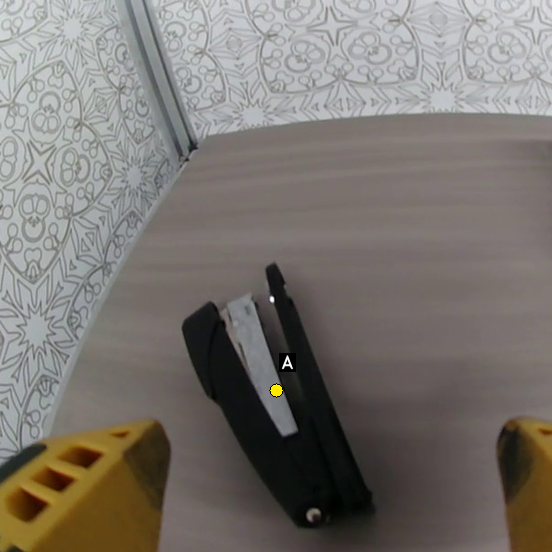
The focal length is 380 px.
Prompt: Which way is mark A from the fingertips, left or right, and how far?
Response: 2.6 cm left

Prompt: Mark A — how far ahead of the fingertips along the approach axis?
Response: 7.0 cm

